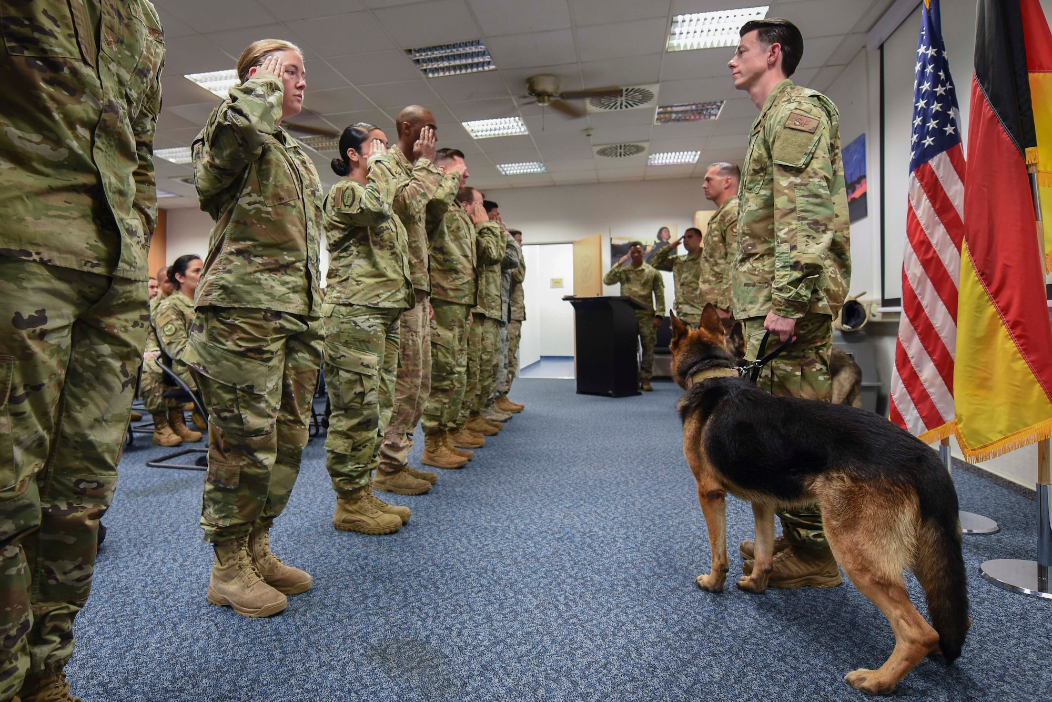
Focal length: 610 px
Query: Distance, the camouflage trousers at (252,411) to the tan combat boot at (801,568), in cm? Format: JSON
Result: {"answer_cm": 177.0}
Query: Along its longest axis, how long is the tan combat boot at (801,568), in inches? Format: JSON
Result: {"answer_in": 12.5}
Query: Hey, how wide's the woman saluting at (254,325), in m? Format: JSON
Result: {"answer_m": 0.365}
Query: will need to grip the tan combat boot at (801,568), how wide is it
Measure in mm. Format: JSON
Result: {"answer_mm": 126}
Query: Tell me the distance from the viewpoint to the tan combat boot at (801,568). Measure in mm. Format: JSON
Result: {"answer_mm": 1985}
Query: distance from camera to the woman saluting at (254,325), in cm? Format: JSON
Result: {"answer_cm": 173.9}
